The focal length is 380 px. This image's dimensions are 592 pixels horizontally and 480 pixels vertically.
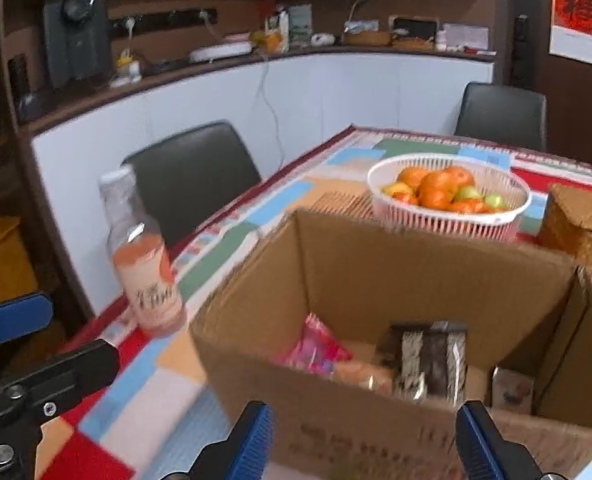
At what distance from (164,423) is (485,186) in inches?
24.08

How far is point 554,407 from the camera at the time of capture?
205mm

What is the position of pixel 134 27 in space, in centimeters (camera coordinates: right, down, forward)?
(-70.2, -90.5, 132.9)

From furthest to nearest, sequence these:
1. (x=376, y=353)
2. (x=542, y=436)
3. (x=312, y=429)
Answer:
1. (x=376, y=353)
2. (x=312, y=429)
3. (x=542, y=436)

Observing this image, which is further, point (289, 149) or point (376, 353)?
point (289, 149)

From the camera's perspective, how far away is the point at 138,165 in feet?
2.693

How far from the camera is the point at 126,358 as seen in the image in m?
0.399

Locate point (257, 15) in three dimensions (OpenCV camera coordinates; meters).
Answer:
(-0.285, -1.352, 2.016)

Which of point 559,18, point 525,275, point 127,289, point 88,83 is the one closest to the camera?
point 525,275

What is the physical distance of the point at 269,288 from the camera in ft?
0.946

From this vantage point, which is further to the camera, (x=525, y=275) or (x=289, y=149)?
(x=289, y=149)

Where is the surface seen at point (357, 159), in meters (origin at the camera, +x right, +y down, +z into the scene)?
(0.141, -0.194, 0.894)

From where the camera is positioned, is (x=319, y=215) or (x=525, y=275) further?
(x=319, y=215)

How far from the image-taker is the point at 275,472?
0.864ft

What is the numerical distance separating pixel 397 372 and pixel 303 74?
1.794 meters

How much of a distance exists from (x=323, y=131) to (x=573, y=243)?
182.4 cm

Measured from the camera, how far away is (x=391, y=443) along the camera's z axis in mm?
173

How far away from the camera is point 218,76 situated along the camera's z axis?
4.267ft

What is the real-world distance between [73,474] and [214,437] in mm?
154

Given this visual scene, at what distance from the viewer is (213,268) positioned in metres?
0.532

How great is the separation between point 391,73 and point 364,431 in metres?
1.910

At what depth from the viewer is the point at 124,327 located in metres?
0.443

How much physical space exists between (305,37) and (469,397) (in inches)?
87.28
